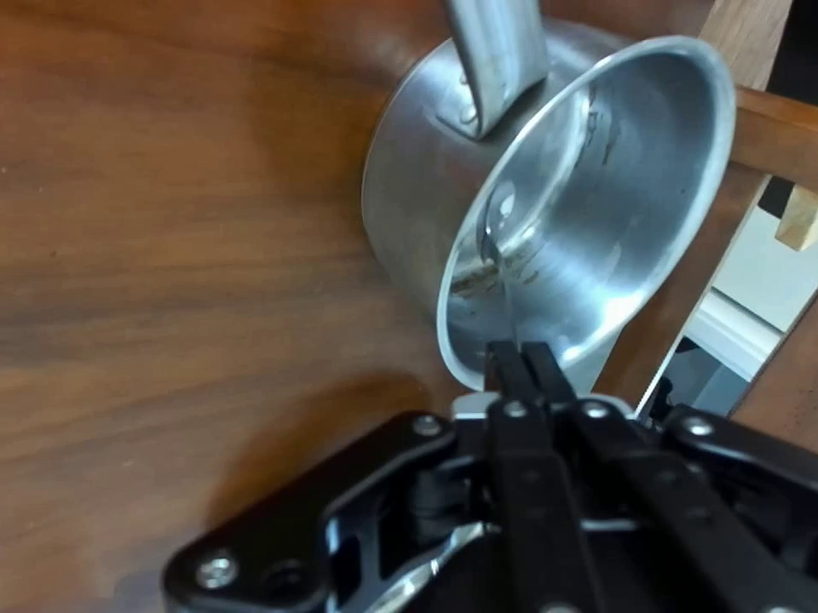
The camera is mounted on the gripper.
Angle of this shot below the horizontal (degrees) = 38
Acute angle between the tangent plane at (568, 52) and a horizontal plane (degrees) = 81
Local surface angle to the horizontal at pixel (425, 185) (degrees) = 80
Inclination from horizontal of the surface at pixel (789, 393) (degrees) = 67
